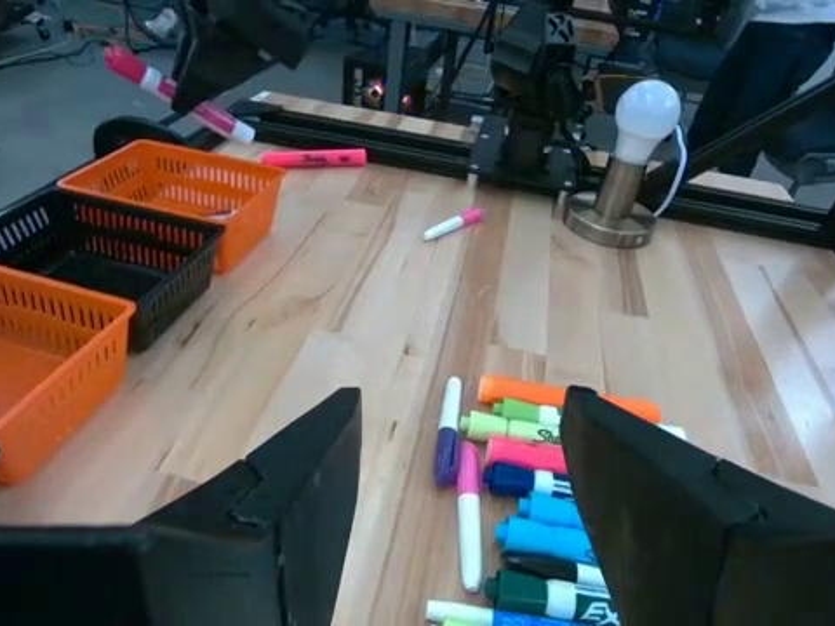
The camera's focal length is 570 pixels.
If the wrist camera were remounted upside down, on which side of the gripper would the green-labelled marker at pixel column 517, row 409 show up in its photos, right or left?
Left.

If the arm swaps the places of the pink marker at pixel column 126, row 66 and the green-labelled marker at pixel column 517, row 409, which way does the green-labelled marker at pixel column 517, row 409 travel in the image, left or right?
Left.

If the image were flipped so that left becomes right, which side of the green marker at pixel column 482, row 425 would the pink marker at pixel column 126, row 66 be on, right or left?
Right.

